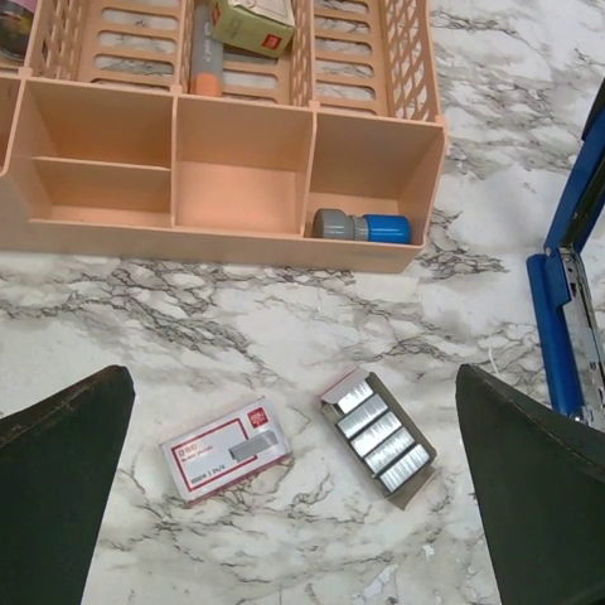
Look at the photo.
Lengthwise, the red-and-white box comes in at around 6.7 centimetres.
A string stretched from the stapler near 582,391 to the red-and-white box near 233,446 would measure 23.9 centimetres.
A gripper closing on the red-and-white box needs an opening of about 3.6 centimetres.
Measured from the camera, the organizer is 36.1 centimetres away.
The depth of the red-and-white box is 31.8 centimetres.
